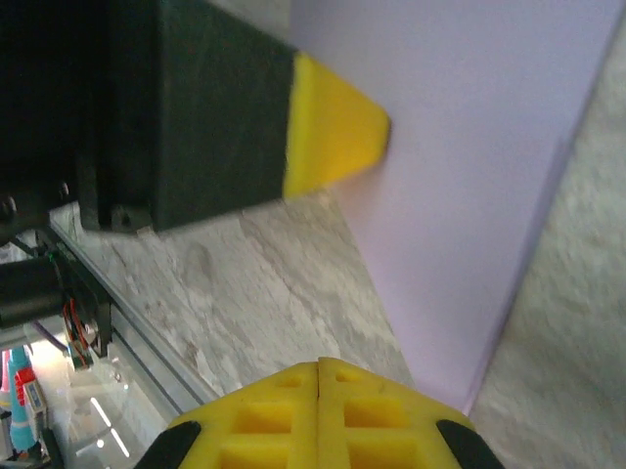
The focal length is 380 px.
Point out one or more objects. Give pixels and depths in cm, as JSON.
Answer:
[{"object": "paper", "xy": [469, 176], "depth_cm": 10.4}]

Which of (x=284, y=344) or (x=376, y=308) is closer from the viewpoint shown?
(x=376, y=308)

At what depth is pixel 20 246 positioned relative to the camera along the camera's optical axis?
446mm

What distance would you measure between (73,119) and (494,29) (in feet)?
0.341

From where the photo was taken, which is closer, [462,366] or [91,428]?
[462,366]

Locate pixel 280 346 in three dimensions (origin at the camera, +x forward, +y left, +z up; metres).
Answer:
(0.175, 0.016, -0.051)

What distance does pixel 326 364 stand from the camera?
8.6 centimetres

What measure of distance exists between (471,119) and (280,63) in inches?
2.05

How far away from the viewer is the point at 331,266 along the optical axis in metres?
0.144

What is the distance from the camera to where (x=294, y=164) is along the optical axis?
9.5cm

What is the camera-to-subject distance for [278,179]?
0.095 m

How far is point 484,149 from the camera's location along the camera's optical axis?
100mm

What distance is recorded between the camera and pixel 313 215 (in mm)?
146

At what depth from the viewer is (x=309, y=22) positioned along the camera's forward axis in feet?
0.432

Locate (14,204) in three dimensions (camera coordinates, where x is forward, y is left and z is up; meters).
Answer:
(0.084, 0.067, 0.007)

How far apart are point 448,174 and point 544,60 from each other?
0.113 feet

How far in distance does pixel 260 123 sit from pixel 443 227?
0.195 feet

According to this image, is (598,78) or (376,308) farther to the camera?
(376,308)
